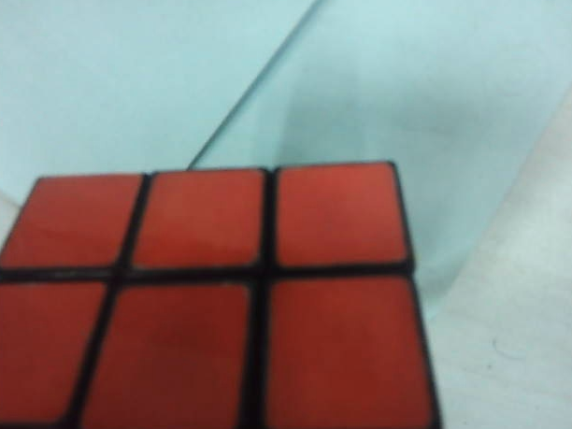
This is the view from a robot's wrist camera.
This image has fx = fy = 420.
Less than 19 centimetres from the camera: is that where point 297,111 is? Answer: Yes.
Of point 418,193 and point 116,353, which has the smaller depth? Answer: Point 116,353.
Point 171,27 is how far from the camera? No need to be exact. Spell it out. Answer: Ten centimetres.
